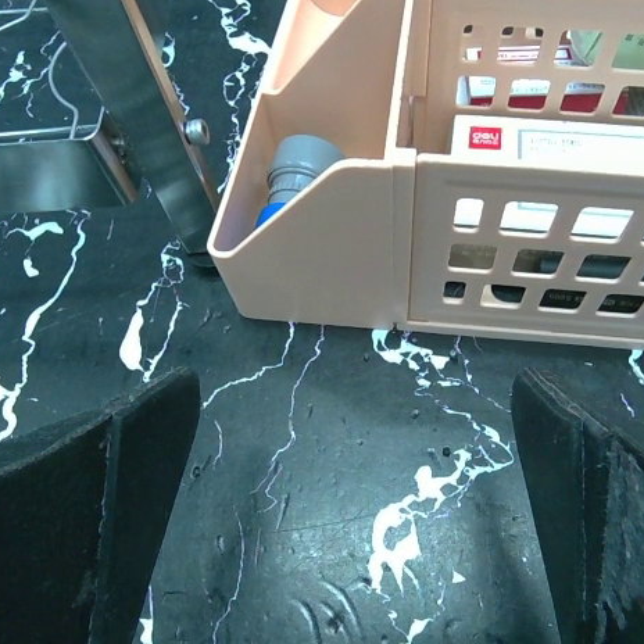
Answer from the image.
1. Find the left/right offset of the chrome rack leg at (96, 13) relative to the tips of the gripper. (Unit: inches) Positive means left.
2.6
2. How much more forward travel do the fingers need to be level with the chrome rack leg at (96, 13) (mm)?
69
